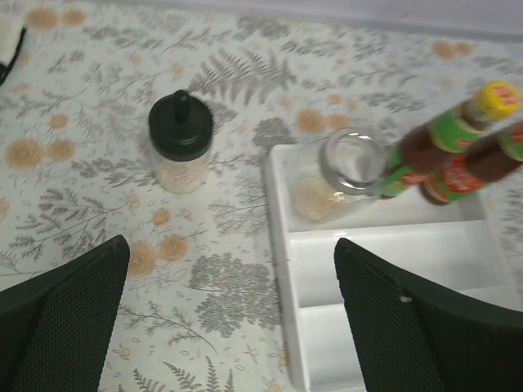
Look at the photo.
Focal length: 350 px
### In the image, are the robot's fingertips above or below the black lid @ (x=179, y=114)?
In the image, the robot's fingertips are below the black lid @ (x=179, y=114).

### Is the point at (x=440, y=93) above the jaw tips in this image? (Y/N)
Y.

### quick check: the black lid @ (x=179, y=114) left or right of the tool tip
The answer is left.

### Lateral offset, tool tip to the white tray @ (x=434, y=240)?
Probably 10.0 inches right.

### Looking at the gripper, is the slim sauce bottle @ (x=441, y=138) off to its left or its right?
From what I can see, right.

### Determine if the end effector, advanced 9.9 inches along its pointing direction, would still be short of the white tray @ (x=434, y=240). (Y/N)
N

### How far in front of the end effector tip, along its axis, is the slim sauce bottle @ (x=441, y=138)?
About 7.0 inches.

